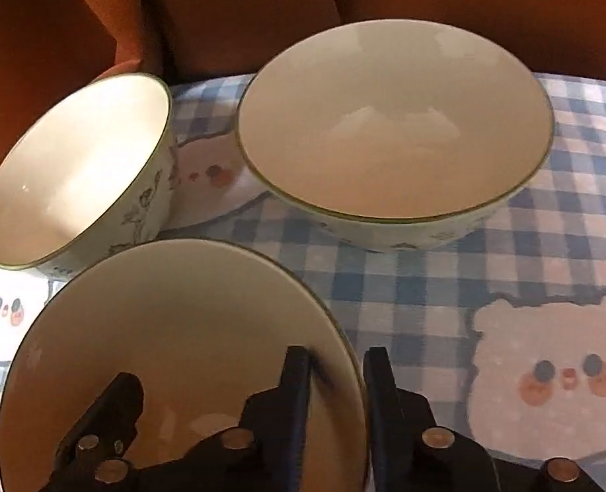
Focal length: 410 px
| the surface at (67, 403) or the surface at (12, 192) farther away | the surface at (12, 192) |
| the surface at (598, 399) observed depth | 13 centimeters |
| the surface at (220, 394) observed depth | 14 centimeters |
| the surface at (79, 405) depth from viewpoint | 13 centimeters |
